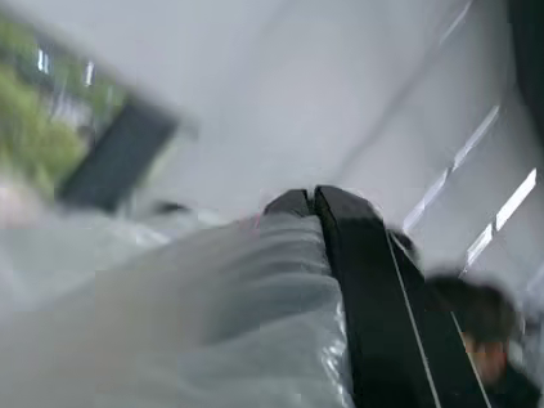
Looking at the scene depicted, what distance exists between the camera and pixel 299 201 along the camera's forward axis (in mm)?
93

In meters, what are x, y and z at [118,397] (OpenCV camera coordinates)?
(-0.026, 0.033, 0.089)

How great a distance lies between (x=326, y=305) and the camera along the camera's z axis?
2.88 inches

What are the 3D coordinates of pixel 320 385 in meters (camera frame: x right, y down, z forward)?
(0.006, 0.024, 0.069)

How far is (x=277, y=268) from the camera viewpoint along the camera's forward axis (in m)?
0.08

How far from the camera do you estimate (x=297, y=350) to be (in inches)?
2.82

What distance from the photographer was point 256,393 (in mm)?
74

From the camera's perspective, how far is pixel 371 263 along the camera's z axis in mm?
75

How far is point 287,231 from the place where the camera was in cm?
8.2

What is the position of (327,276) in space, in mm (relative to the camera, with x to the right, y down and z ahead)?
(8, 10, 76)

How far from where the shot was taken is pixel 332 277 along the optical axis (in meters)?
0.07

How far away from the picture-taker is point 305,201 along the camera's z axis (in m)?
0.09
